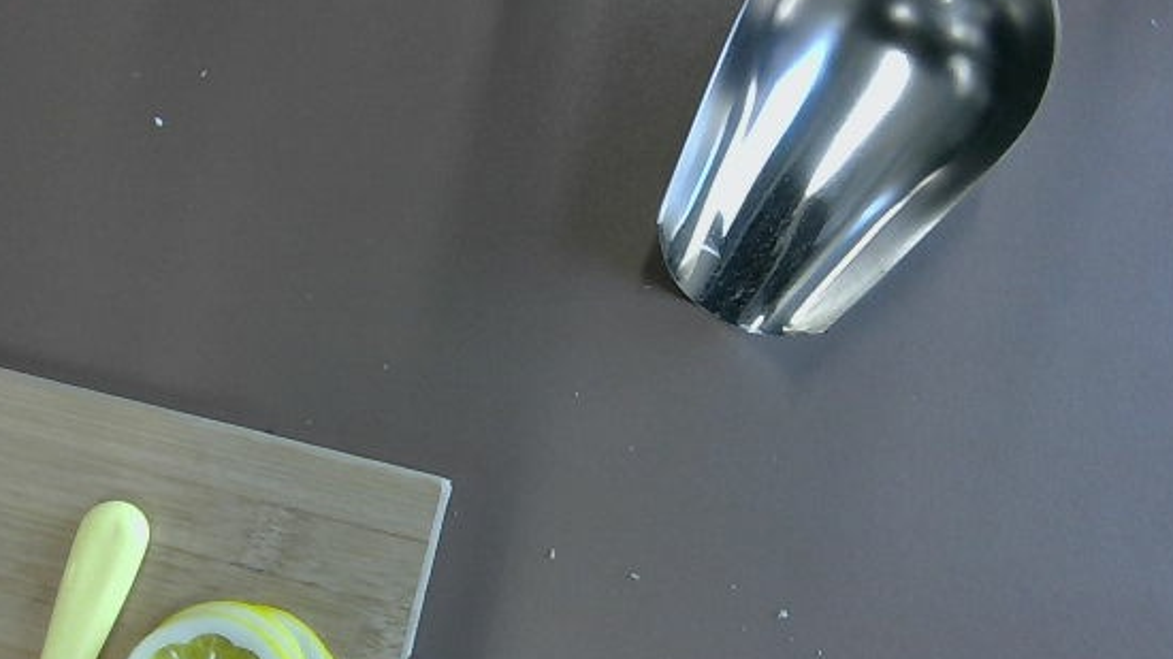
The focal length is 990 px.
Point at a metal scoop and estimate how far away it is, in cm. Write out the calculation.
Pixel: (854, 107)
Endpoints: (744, 0), (1019, 137)
Size in the image = sqrt((1019 - 744)^2 + (137 - 0)^2) = 307 px
True size: about 10.0 cm
Depth = focal length * true size / size in the image = 990 * 10.0 / 307 = 32.2 cm
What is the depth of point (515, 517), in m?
0.340
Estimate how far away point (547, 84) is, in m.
0.351
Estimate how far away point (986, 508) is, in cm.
33.9
